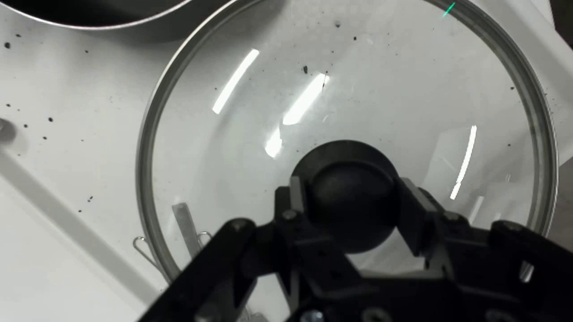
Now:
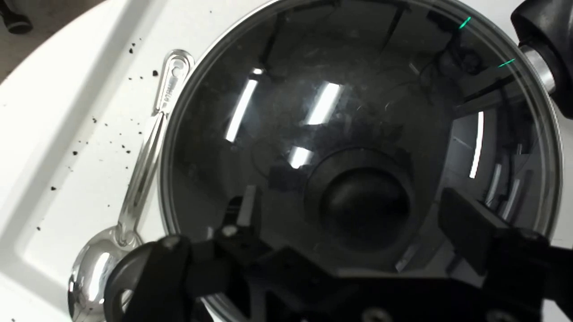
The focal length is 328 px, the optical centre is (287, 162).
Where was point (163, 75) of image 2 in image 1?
out of view
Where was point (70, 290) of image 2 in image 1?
out of view
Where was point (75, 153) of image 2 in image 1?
out of view
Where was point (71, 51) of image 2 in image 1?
out of view
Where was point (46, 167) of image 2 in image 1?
out of view
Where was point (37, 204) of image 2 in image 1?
out of view
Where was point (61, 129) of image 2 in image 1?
out of view
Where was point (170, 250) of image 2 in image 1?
on the gripper
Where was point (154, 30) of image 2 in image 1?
out of view
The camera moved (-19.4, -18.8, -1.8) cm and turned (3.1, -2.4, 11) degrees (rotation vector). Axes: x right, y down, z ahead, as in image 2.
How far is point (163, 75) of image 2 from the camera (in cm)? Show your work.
In image 1: out of view, so can't triangulate
Estimated depth ≈ 30.7 cm
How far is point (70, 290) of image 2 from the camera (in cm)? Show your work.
In image 1: out of view, so can't triangulate
Estimated depth ≈ 30.3 cm
